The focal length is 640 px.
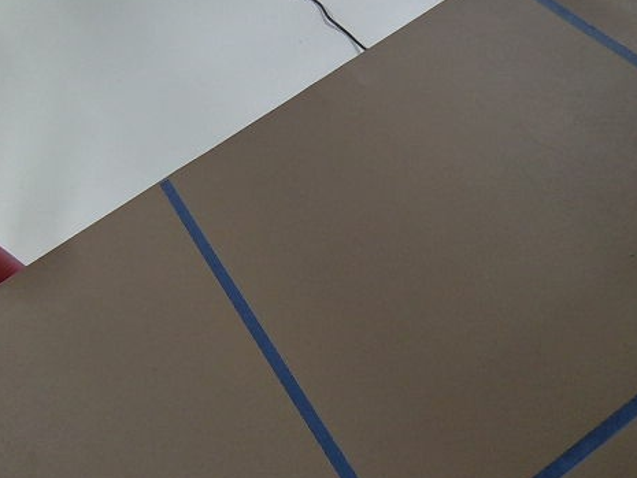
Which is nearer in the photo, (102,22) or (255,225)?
(255,225)

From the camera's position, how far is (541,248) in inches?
18.88

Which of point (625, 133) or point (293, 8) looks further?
point (293, 8)

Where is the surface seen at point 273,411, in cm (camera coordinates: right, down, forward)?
(-3.3, 12.5, 46.5)

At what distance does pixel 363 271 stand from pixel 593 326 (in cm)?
17.4

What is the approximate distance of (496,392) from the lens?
17.10 inches

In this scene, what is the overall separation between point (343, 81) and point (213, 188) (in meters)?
0.163

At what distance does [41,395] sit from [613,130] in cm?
51.0

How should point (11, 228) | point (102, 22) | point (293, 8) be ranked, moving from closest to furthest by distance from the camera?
point (11, 228) → point (293, 8) → point (102, 22)

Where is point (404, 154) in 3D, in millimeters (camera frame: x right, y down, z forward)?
(75, -74, 554)

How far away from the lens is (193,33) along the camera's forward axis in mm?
879

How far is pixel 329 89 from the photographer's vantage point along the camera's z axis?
61.3cm

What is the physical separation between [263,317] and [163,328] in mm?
84

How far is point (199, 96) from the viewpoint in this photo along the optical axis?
32.07 inches

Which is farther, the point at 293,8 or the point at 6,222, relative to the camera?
the point at 293,8

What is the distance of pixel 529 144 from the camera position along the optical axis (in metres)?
0.529

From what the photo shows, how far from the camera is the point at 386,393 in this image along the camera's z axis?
17.80 inches

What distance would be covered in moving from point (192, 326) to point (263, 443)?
0.376 ft

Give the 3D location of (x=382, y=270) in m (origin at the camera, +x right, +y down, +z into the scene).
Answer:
(0.051, 0.025, 0.502)

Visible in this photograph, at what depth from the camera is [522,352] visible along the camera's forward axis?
1.456ft

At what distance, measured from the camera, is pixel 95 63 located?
0.896 metres

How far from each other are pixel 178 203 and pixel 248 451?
0.237m

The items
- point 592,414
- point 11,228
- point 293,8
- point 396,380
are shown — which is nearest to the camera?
point 592,414
